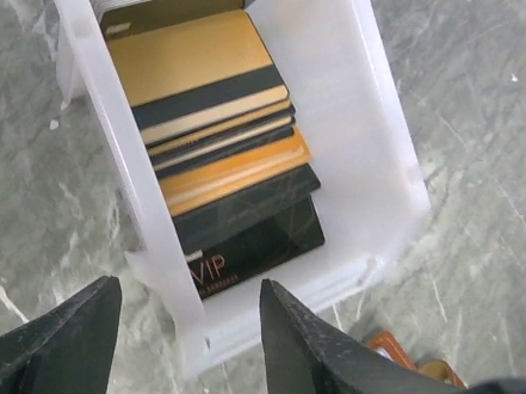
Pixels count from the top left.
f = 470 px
how far left or right do the fingers have to go to be in line with the card at <289, 234>
a. 4.2 cm left
b. 4.2 cm right
=> b.
Would you say the white plastic box at <313, 19> is left or right of the gripper?
a. left
b. right
=> b.
how much further forward from the jaw tips to the card at <289, 234>
a. 8.1 cm
b. 4.6 cm
=> a.
